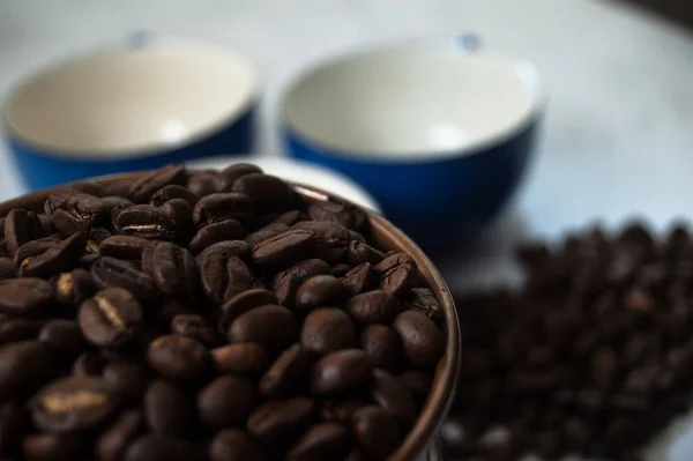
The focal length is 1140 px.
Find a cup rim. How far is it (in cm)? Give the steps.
Location: (432, 154)
Edge pixels: (282, 117), (548, 101)
Apparent size = sqrt((548 - 282)^2 + (117 - 101)^2) = 266 px
True size: about 7.7 cm
Depth = focal length * true size / apparent size = 1140 * 7.7 / 266 = 33.0 cm
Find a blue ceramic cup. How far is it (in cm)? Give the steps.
Location: (422, 131)
Edge pixels: (281, 110), (533, 145)
Apparent size = sqrt((533 - 281)^2 + (145 - 110)^2) = 254 px
True size: about 8.2 cm
Depth = focal length * true size / apparent size = 1140 * 8.2 / 254 = 36.8 cm
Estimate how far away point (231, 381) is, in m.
0.193
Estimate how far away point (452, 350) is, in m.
0.201
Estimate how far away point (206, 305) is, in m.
0.205
